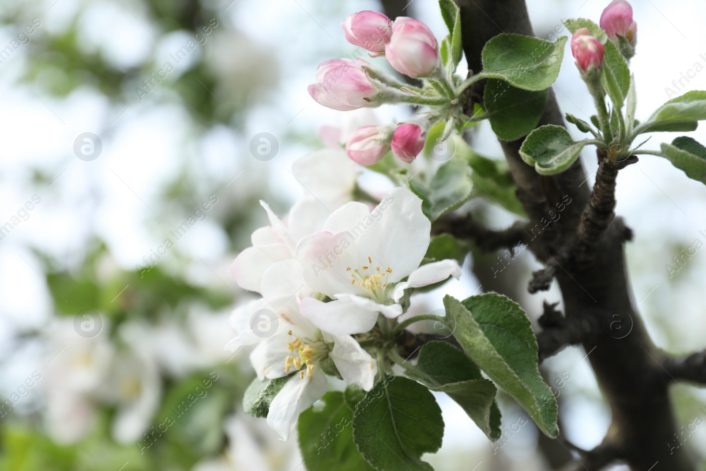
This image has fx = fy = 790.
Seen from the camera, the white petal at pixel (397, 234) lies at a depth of 18.5 cm.
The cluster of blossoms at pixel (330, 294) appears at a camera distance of 18.6 cm.
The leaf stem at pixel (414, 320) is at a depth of 18.4 cm.
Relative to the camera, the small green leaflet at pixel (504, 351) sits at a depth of 16.9 cm.
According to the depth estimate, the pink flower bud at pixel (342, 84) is 18.7 cm from the camera.
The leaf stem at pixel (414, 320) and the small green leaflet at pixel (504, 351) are 2.4 cm apart.
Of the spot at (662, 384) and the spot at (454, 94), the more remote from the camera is the spot at (662, 384).
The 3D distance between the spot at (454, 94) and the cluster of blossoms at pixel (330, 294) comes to 5.6 cm.
